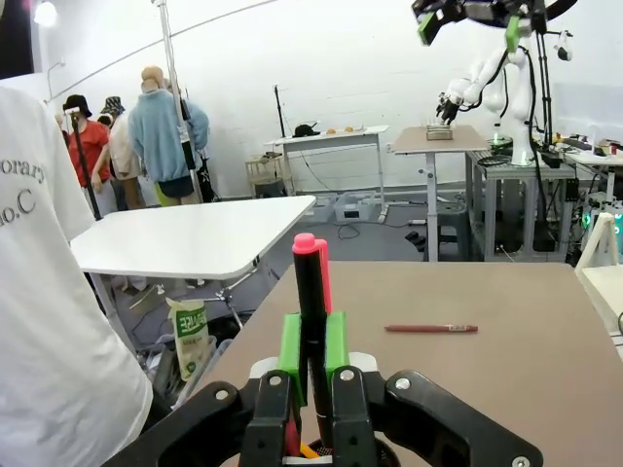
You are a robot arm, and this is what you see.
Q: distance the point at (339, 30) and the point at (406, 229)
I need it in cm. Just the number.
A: 235
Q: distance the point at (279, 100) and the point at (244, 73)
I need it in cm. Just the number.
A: 58
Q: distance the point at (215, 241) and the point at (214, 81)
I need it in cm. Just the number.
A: 385
